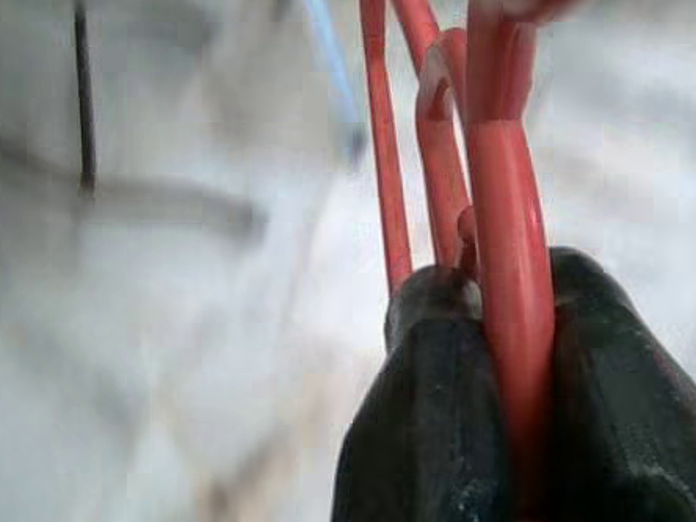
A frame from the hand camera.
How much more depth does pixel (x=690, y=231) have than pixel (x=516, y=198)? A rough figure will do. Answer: Approximately 81 centimetres
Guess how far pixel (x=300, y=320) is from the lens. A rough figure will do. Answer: Approximately 85 centimetres
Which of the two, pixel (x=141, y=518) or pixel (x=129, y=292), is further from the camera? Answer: Pixel (x=129, y=292)
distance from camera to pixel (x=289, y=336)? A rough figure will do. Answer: Approximately 84 centimetres
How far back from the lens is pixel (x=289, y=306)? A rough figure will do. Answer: Approximately 86 centimetres
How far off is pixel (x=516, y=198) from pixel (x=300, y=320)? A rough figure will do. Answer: Approximately 79 centimetres
